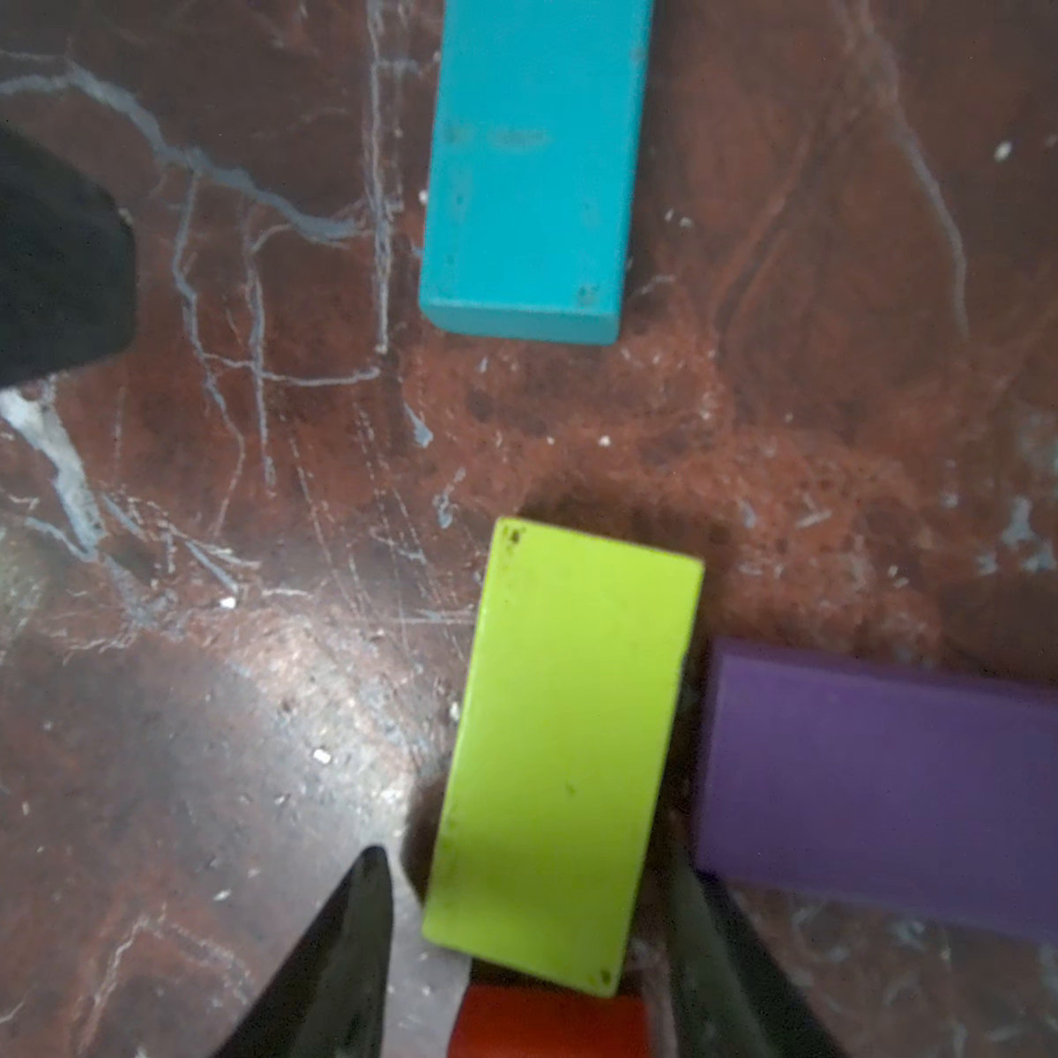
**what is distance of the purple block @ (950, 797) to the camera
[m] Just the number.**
0.078

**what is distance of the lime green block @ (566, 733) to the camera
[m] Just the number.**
0.084

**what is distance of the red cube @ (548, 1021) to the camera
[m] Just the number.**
0.092

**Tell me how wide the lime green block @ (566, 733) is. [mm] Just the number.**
29

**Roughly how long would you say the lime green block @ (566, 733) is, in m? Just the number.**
0.060

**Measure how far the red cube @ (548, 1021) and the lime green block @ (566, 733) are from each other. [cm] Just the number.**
4.5

